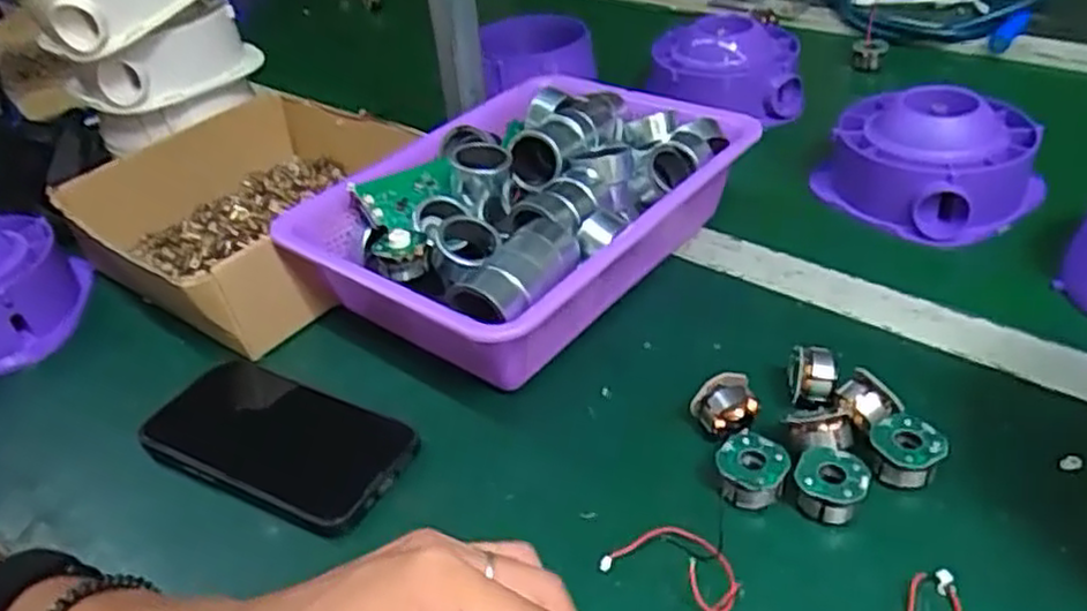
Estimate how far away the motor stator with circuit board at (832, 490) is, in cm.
38.3
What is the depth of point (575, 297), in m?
0.494
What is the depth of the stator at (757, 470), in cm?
39.2
